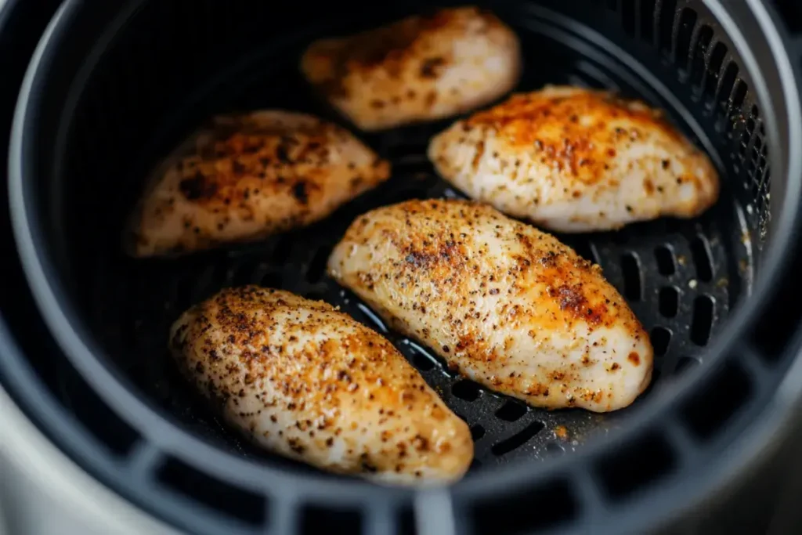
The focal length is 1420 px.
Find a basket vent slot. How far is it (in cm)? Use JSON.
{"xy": [213, 493], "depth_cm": 39.4}
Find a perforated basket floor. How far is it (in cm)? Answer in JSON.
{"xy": [295, 263], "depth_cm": 50.2}
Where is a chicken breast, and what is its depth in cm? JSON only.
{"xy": [499, 303], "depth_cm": 45.6}
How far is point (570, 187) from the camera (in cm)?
48.5
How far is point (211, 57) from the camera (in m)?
0.541
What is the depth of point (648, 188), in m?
0.489
